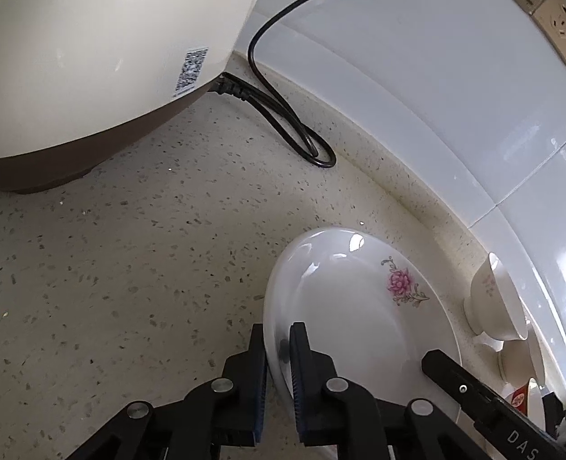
i need the depth for the cream rice cooker @ (x=80, y=62)
Answer in a sentence.
From the viewpoint of this photo, the cream rice cooker @ (x=80, y=62) is 6.6 centimeters away.

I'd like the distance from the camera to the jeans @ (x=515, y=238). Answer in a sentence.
I can't see the jeans here.

Give a pixel on a white bowl, and its distance along the optical axis in centimeters.
(x=496, y=300), 20.9 centimeters

